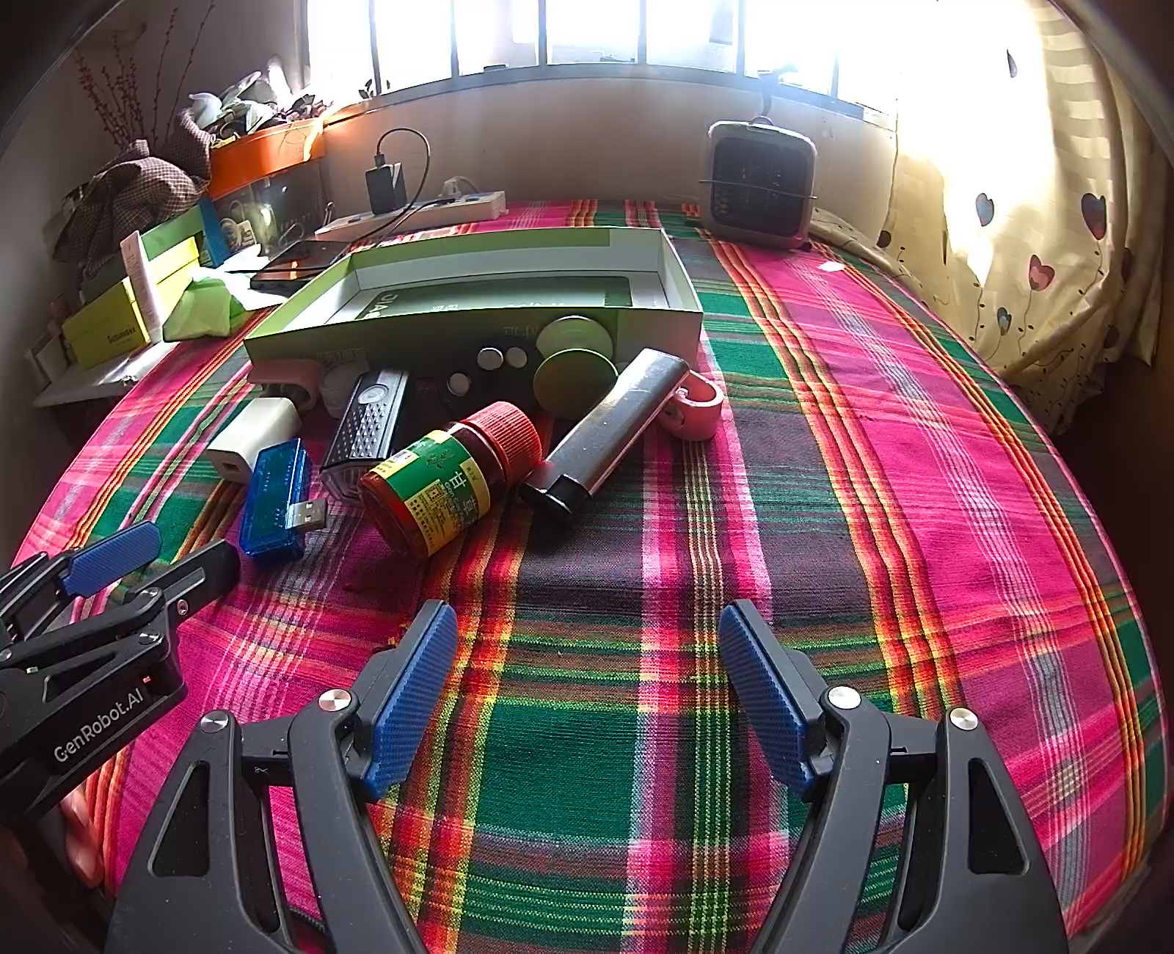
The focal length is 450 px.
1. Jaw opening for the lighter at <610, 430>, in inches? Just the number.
0.8
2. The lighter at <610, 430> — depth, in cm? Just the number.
15.3
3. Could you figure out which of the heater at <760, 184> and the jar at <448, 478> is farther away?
heater
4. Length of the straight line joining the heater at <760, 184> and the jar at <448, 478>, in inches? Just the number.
16.8
